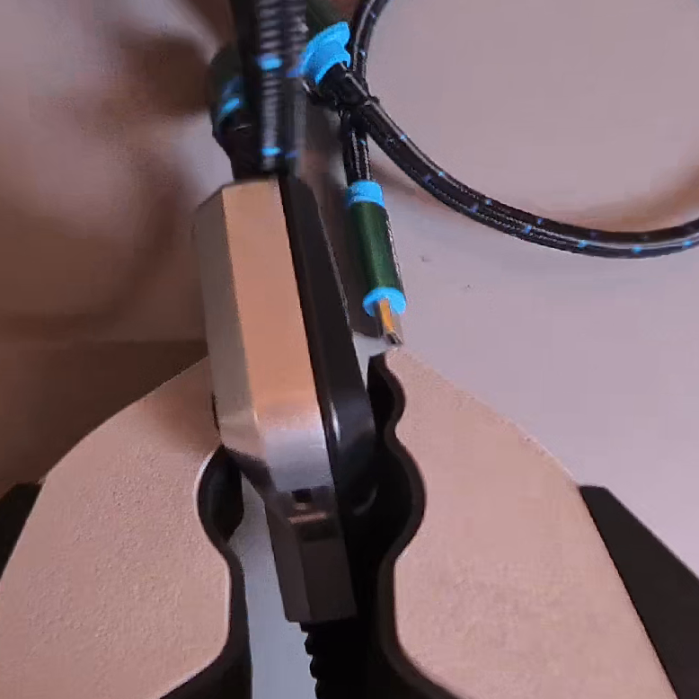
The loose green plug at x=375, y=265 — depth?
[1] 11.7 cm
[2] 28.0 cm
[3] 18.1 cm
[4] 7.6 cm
[3]

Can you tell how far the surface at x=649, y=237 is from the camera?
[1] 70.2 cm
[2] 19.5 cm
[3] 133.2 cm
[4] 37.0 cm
[2]

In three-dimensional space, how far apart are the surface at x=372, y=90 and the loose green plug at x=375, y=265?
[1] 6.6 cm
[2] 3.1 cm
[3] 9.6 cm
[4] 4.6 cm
[1]

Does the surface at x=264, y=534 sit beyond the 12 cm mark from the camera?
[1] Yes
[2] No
[1]

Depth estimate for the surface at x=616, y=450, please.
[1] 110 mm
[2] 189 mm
[2]

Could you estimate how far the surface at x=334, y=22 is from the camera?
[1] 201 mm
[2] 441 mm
[1]

